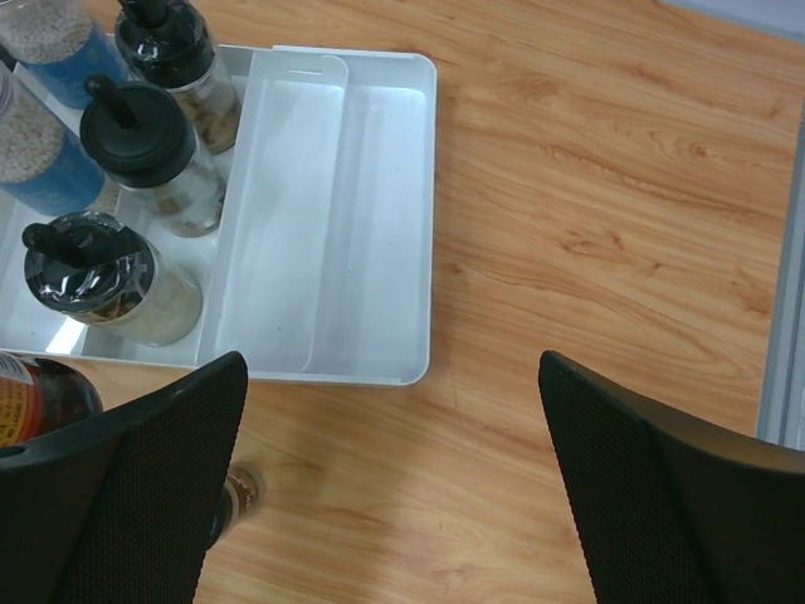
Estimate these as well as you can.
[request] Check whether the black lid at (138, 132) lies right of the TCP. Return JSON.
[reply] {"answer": false}
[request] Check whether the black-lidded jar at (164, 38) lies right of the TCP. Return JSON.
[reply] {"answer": false}
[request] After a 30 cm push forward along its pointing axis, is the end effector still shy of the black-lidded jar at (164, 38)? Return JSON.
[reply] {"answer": false}
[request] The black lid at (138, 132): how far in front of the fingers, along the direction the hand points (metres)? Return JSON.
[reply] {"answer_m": 0.184}
